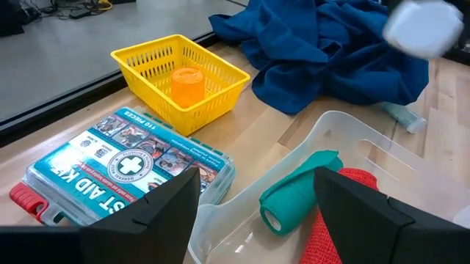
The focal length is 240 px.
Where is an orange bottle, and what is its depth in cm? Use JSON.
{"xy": [186, 83], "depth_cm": 28.6}
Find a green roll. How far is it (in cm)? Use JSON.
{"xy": [288, 200], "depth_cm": 20.9}
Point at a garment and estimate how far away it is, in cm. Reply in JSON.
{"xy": [319, 51], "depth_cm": 35.8}
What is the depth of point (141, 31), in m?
2.10
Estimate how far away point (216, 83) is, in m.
0.35
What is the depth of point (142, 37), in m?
2.03
